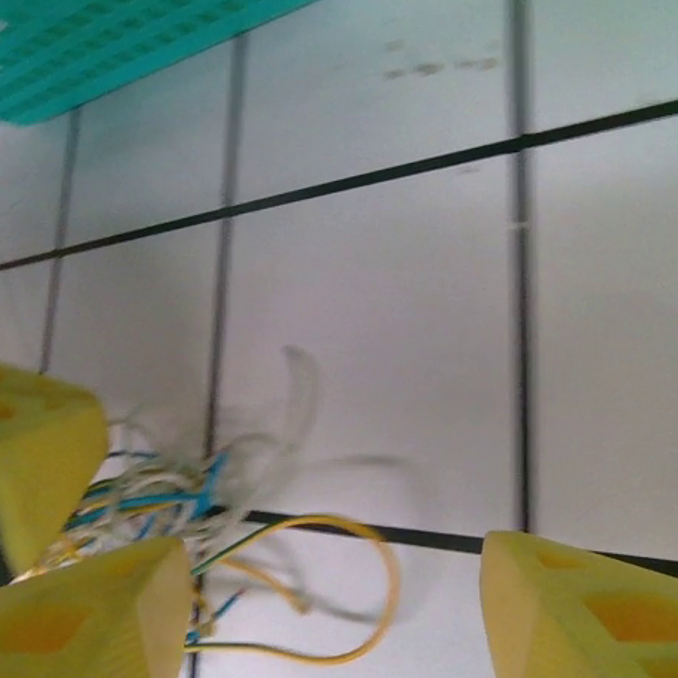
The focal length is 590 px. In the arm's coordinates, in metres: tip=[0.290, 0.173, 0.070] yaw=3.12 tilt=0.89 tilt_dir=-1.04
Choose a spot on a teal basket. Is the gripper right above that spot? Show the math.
Teal basket: pixel (6, 51)
Going straight down, the gripper lands at: (467, 542)
Offset right in the picture ≈ -0.132 m
Offset up in the picture ≈ 0.166 m
Picture right, in the arm's axes = (cos(yaw), sin(yaw)) = (cos(3.12), sin(3.12)) = (-1.000, 0.022)
Picture up, in the arm's axes = (-sin(yaw), cos(yaw)) = (-0.022, -1.000)
Move = offset right × picture right + offset up × picture up = -0.132 × (-1.000, 0.022) + 0.166 × (-0.022, -1.000) = (0.128, -0.169) m
Target = tip + move = (0.290, 0.173) + (0.128, -0.169) = (0.418, 0.004) m
Distance to move = √(0.128² + (-0.169)²) = 0.212 m
Lined up (within 0.02 m)? 0.212 ≥ 0.02, so no
